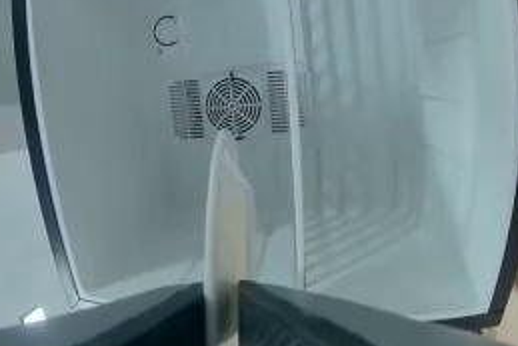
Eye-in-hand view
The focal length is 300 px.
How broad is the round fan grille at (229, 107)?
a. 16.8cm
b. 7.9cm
b

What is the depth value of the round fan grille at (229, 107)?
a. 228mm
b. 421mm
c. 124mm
b

